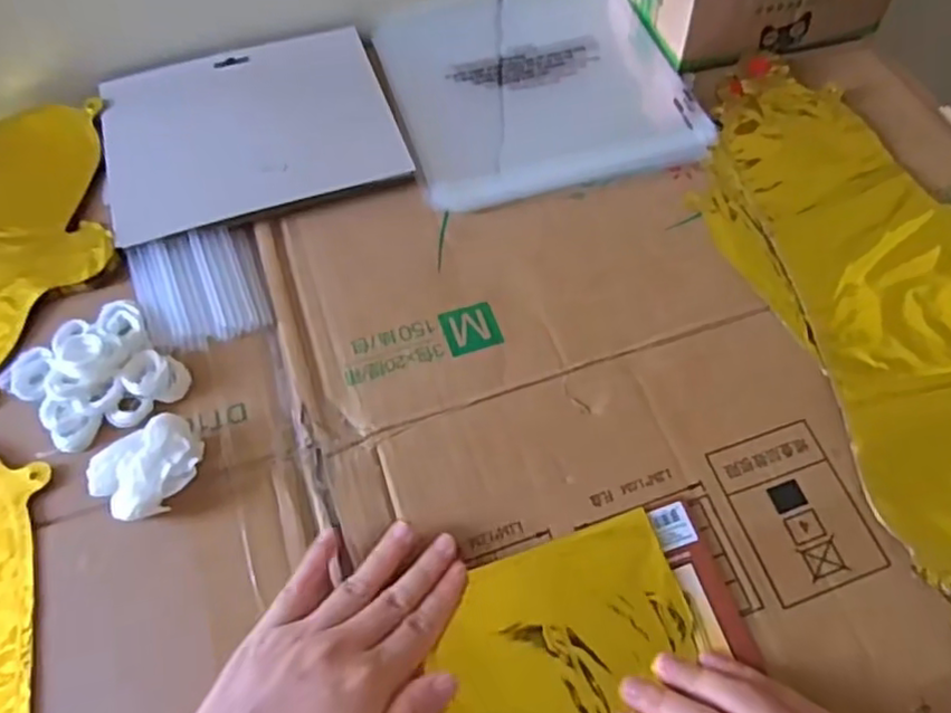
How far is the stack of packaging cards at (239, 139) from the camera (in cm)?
50.6
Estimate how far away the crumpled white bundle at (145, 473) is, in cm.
37.6
